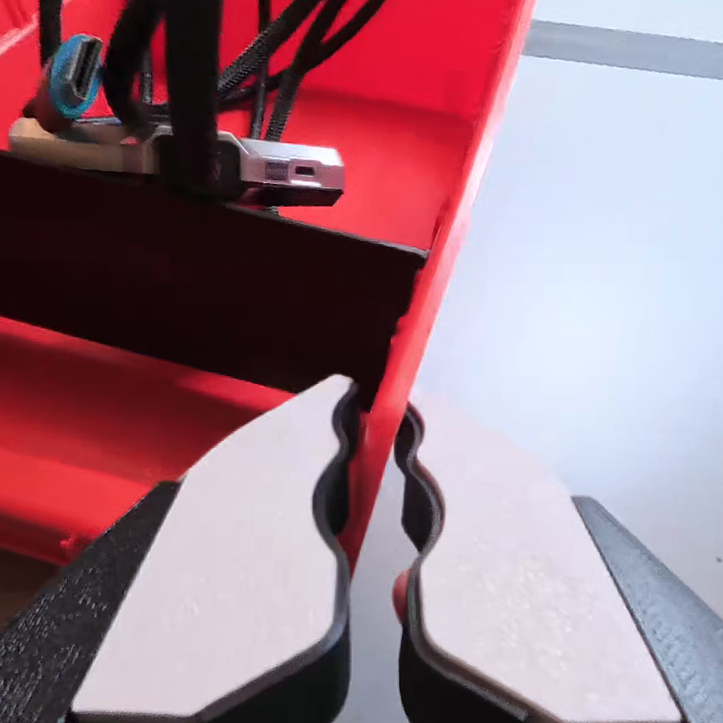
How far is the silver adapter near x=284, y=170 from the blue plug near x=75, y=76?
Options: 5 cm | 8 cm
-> 5 cm
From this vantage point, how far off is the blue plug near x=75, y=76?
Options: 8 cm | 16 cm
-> 16 cm
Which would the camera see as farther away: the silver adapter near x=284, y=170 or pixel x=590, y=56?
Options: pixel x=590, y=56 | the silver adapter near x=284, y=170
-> pixel x=590, y=56
